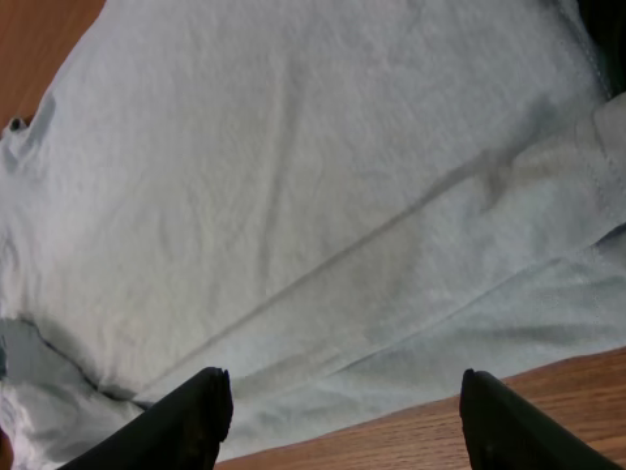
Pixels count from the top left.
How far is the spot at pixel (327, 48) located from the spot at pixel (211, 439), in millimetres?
187 millimetres
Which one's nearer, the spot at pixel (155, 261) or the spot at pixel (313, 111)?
the spot at pixel (313, 111)
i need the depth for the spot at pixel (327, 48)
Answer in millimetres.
214 millimetres
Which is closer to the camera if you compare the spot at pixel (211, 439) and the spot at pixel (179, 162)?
the spot at pixel (211, 439)
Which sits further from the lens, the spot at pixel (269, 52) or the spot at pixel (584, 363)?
the spot at pixel (269, 52)
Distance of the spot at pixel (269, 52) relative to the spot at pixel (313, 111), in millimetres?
45 millimetres
